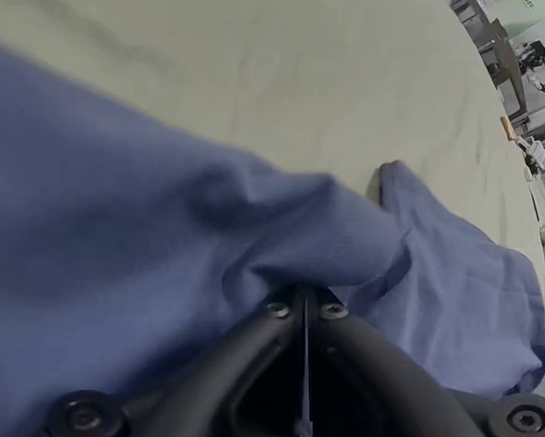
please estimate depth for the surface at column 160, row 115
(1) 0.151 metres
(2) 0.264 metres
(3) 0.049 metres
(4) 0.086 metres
(4) 0.086 metres
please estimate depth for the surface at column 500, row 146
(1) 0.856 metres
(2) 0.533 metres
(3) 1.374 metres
(2) 0.533 metres
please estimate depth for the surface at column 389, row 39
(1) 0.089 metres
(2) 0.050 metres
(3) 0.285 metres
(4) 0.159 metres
(3) 0.285 metres
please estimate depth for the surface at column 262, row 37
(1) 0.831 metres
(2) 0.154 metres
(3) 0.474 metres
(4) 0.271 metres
(2) 0.154 metres
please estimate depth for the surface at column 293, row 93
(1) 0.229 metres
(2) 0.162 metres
(2) 0.162 metres
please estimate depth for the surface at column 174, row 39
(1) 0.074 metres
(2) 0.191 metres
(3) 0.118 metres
(3) 0.118 metres
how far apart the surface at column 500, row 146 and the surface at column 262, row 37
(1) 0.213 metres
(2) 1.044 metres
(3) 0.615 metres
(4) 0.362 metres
(3) 0.615 metres
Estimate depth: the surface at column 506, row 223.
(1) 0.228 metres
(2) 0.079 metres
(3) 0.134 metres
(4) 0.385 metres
(4) 0.385 metres
